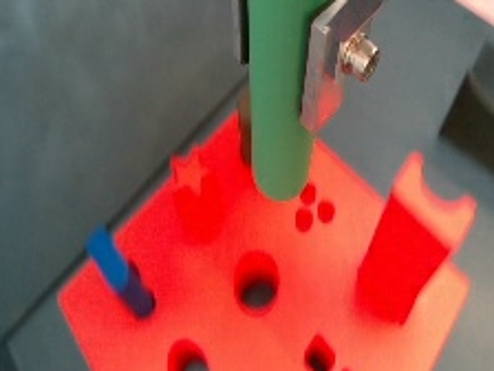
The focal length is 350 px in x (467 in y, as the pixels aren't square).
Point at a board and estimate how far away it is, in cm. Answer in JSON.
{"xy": [230, 336], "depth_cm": 25.3}
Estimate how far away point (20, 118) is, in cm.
30.4
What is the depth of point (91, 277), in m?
0.28
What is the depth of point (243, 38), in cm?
15.2
